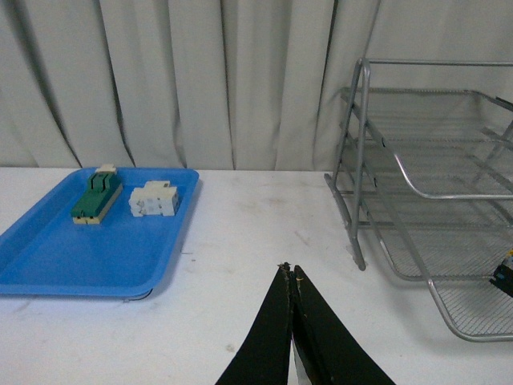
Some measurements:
Is the green-topped block's width under 10 cm? (yes/no)
yes
Tell me the width of the white component in the real world. Reply in plain English.
The width of the white component is 8.3 cm.
distance the rack at (358,168) and the white component at (154,198)
Reply in plain English.
The vector from the rack to the white component has a length of 33.9 cm.
